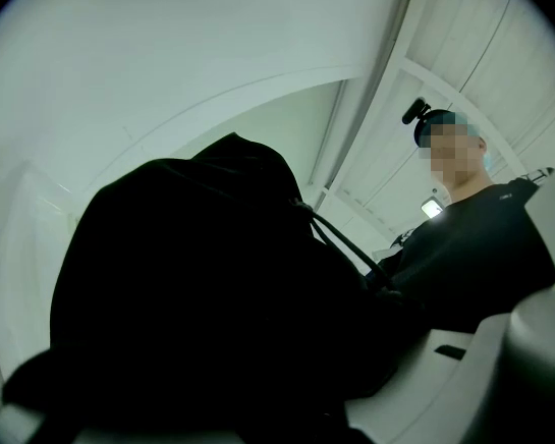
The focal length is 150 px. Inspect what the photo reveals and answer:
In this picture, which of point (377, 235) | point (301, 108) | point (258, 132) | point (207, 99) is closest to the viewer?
point (207, 99)

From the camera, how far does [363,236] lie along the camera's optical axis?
267.2 centimetres

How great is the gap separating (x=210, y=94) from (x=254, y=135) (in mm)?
477

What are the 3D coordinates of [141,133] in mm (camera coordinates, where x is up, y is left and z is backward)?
(231, 339, -281)

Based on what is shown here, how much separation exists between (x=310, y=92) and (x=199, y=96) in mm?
898

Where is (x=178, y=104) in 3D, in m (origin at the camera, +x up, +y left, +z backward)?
(0.317, 0.254, -0.309)

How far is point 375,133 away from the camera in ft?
4.74

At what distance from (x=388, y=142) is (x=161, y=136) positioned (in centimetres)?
200.0

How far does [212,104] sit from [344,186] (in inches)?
88.16

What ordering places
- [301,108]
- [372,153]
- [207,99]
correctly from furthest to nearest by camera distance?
1. [372,153]
2. [301,108]
3. [207,99]

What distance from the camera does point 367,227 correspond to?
2459 mm

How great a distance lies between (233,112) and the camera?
1.506 ft

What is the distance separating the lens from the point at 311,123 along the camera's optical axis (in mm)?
1198

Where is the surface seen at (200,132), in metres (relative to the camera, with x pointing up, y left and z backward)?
(0.286, 0.240, -0.421)

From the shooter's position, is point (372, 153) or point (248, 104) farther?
point (372, 153)

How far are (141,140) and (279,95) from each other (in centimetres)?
53.0

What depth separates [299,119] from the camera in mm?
1038

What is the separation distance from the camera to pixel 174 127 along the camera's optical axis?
34.5 cm

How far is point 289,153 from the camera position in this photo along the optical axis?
1.26m

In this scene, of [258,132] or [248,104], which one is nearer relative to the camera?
[248,104]

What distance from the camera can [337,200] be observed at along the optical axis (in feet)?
7.73

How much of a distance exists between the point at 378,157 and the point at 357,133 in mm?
435

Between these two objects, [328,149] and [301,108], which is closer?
[301,108]
